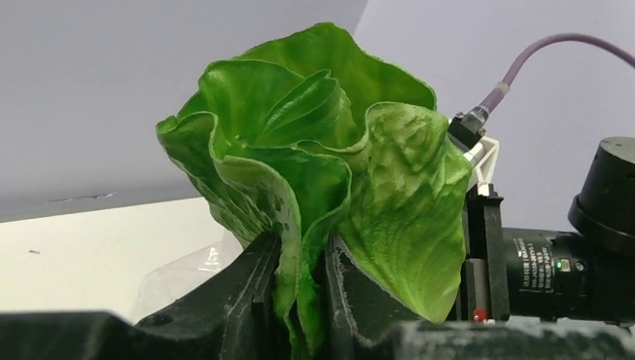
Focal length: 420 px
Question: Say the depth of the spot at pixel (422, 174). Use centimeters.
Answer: About 14.9 cm from the camera.

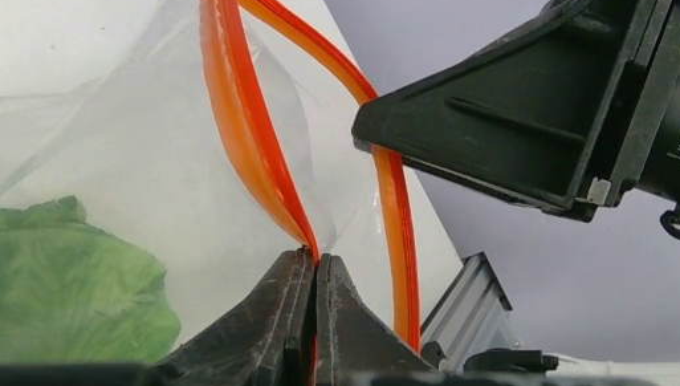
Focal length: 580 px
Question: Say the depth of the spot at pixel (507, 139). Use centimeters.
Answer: About 19.9 cm from the camera.

